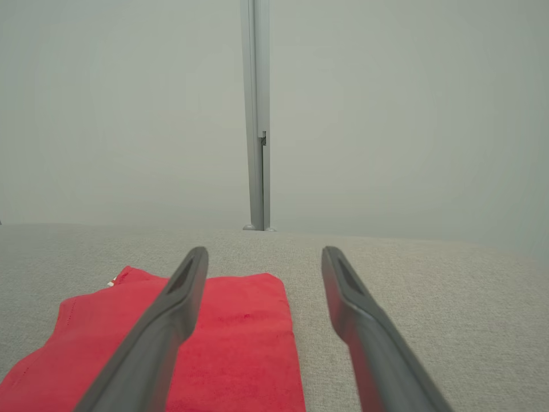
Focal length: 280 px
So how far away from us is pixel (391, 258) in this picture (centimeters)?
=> That's 40 cm.
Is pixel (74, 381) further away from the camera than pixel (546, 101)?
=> no
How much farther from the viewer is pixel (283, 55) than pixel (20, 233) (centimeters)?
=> Looks like 19 cm.
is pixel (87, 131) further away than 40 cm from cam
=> yes
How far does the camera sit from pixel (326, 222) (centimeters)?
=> 80 cm, roughly.
